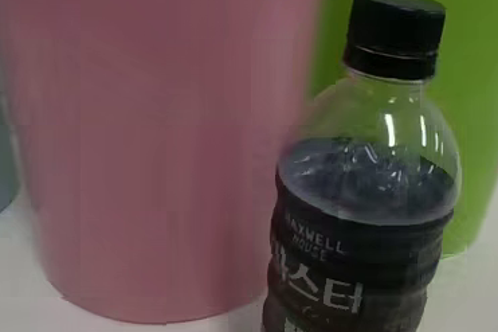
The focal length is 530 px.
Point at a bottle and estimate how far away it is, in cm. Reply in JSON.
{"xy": [360, 215], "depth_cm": 17.2}
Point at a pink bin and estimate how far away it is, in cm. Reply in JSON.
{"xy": [155, 32], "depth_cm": 20.1}
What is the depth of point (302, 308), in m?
0.200
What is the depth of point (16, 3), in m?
0.203
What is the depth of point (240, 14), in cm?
21.0
